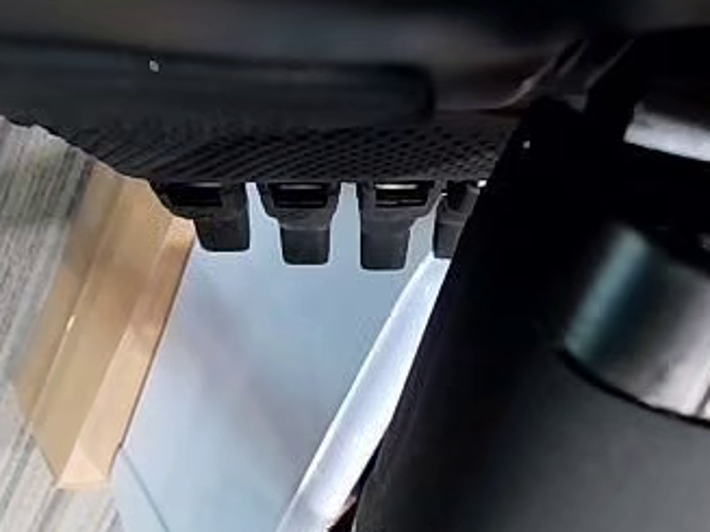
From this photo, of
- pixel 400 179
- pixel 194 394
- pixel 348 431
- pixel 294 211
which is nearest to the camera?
pixel 400 179

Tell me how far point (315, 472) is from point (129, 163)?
339mm

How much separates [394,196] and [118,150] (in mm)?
67

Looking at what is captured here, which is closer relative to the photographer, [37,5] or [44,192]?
[37,5]

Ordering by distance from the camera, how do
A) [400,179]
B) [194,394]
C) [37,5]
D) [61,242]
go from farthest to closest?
[61,242], [194,394], [400,179], [37,5]

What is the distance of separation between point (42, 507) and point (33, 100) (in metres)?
0.941

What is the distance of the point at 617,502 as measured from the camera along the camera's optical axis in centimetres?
6.0

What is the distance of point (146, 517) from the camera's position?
1.997 ft

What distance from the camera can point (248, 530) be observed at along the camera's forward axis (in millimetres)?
461

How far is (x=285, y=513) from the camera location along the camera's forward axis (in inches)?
16.76

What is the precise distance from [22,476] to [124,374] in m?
0.305

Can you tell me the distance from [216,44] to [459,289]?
33mm

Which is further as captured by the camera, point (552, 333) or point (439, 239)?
point (439, 239)

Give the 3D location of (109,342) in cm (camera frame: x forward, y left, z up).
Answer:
(63.5, 23.7, -7.6)

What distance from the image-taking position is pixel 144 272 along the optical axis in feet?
1.969

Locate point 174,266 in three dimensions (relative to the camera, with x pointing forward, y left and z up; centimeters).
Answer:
(60.2, 16.4, -0.2)

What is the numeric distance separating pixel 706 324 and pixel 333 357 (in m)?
0.369

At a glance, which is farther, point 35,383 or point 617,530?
point 35,383

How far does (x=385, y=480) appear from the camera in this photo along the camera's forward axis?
0.081 meters

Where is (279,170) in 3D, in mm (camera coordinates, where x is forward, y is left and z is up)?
(100, 11, 14)

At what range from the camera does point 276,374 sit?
0.464 meters

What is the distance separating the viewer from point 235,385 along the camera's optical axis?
511 millimetres

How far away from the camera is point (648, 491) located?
2.32 inches
